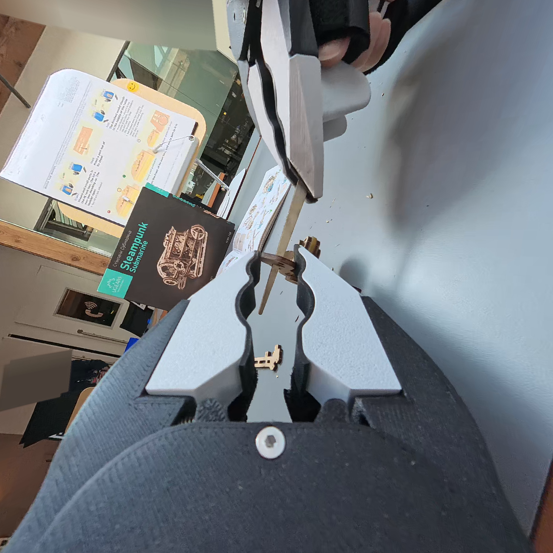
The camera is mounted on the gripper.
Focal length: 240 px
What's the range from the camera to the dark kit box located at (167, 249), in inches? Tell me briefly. 16.9in.
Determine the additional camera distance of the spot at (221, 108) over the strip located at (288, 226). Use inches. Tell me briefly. Roughly 163.8in.
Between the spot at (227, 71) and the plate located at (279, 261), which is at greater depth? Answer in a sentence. The farther one is the spot at (227, 71).
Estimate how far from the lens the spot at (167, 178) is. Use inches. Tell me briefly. 21.5in, roughly.
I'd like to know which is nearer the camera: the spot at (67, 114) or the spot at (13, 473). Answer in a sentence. The spot at (67, 114) is closest.
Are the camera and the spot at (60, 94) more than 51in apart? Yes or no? no
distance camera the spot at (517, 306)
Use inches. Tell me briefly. Looks like 3.2in.
